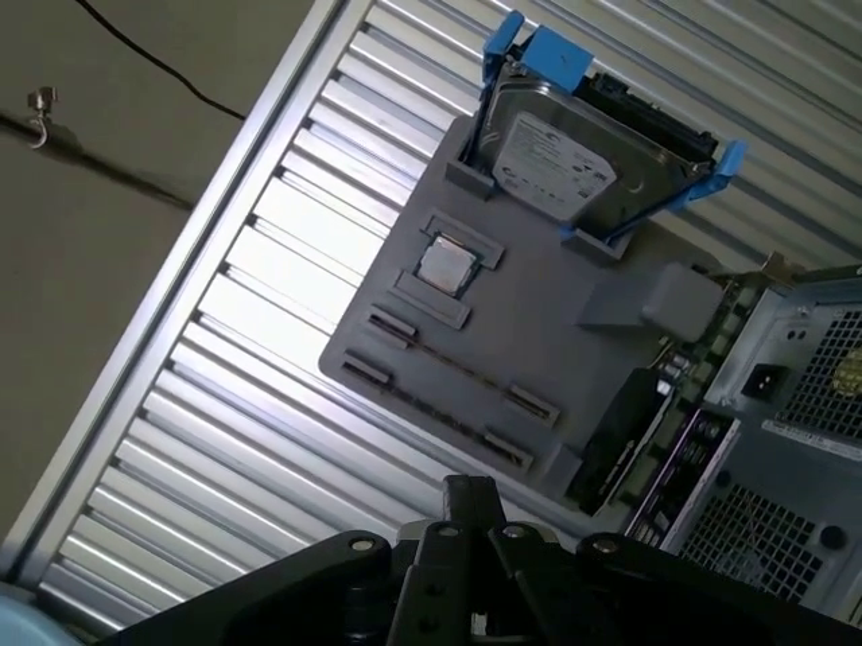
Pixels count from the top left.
In this image, the depth of the small square silver chip is roughly 0.36m.
Side to side, the width of the small square silver chip is about 0.03m.
The camera sees the flat grey plastic tray at a depth of 0.37m.
Measured point to point, the small square silver chip seen at (445,264) and the flat grey plastic tray seen at (539,338) are 0.08m apart.
